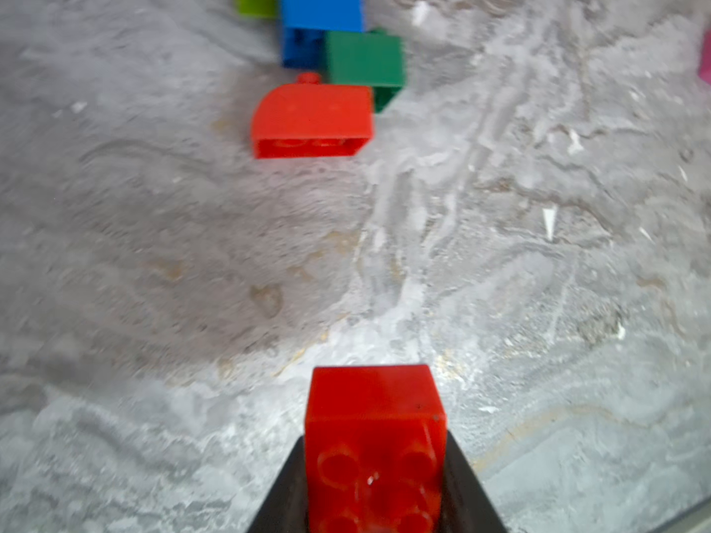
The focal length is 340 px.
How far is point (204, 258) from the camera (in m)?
0.145
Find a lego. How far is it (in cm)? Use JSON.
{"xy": [377, 430], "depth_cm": 7.2}
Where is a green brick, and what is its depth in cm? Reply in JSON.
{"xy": [363, 56], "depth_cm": 13.4}
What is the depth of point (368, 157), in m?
0.166
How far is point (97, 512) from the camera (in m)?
0.135
